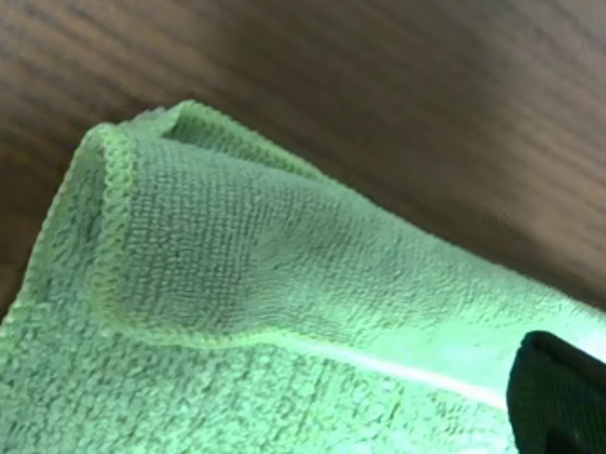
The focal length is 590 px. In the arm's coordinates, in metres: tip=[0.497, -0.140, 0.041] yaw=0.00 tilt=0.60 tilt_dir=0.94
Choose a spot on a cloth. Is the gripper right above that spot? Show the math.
Cloth: pixel (253, 333)
Going straight down, the gripper lands at: (178, 315)
Offset right in the image ≈ 0.019 m
Offset up in the image ≈ -0.007 m
Image right, in the arm's axes = (cos(yaw), sin(yaw)) = (cos(0.00), sin(0.00)) = (1.000, 0.000)
Image up, in the arm's axes = (-sin(yaw), cos(yaw)) = (0.000, 1.000)
Move = offset right × image right + offset up × image up = 0.019 × (1.000, 0.000) + (-0.007) × (0.000, 1.000) = (0.019, -0.007) m
New position = tip + move = (0.497, -0.140) + (0.019, -0.007) = (0.516, -0.147) m
Distance to move = √(0.019² + (-0.007)²) = 0.02025 m
Lined up (within 0.02 m)? 0.02025 ≥ 0.02, so no
